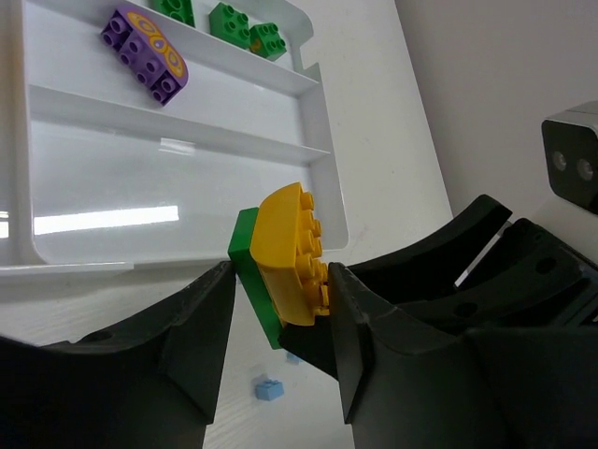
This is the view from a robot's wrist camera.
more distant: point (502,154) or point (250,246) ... point (502,154)
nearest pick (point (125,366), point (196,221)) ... point (125,366)
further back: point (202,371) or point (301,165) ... point (301,165)
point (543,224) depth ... 0.179 meters
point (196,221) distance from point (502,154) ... 0.564 meters
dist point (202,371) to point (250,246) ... 0.054 meters
